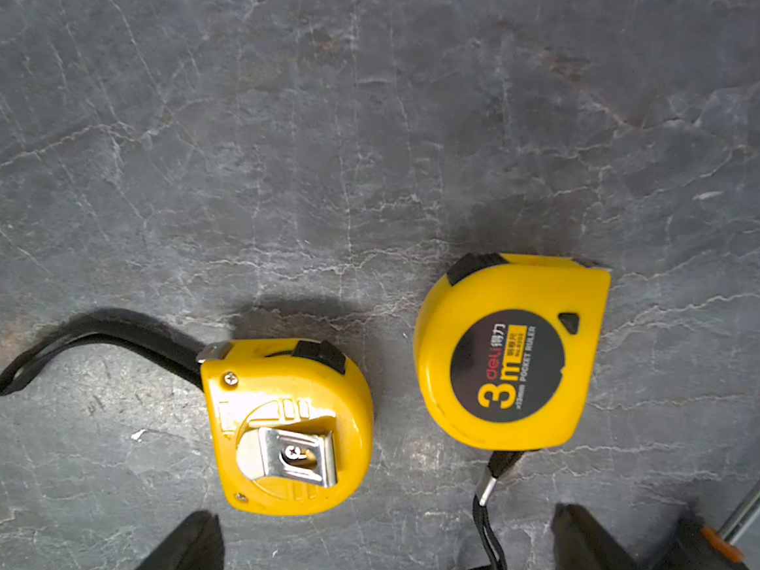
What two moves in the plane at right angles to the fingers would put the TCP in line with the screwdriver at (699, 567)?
11.5 cm to the right, then 6.7 cm down
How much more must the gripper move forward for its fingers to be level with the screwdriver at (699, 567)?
4.2 cm
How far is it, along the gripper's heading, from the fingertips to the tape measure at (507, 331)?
5.1 cm
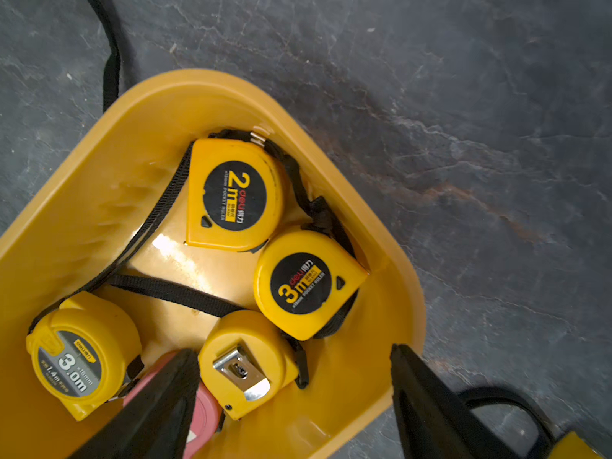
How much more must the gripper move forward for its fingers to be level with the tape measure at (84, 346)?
4.0 cm
